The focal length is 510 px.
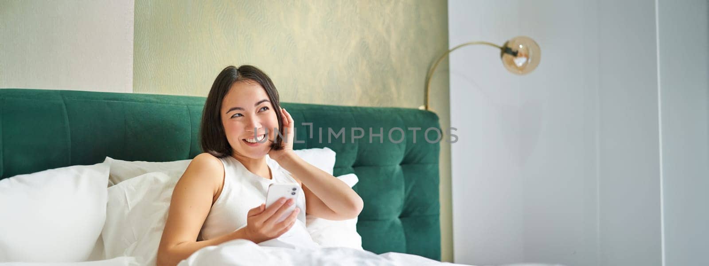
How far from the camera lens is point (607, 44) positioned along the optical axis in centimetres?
233

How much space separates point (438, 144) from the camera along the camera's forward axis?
226cm

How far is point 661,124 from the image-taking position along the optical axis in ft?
7.30

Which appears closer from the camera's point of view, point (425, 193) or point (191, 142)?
point (191, 142)

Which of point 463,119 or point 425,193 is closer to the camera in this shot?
point 425,193

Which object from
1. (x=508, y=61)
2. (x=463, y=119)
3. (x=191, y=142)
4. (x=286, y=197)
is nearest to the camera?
(x=286, y=197)

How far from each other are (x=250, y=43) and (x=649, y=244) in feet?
6.29

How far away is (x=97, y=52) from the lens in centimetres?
144

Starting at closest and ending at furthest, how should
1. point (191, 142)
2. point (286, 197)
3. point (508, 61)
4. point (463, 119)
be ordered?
point (286, 197), point (191, 142), point (508, 61), point (463, 119)

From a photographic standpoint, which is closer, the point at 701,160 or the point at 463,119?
the point at 701,160

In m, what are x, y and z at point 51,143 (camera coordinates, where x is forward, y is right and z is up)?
(1.26, -0.75, -0.03)

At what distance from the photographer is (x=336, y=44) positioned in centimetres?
213

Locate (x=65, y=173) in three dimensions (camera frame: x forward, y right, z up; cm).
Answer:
(120, -68, -10)

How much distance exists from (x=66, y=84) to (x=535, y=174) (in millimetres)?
2089

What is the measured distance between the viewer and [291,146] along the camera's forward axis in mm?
1404

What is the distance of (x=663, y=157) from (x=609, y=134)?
0.24 metres

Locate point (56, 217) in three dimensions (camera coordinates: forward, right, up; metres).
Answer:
(1.13, -0.66, -0.19)

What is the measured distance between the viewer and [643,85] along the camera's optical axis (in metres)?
2.24

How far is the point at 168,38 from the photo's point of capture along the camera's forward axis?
1604 mm

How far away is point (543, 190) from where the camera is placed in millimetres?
2551

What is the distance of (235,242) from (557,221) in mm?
1950

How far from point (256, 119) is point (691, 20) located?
193 centimetres

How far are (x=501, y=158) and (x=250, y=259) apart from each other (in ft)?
6.26
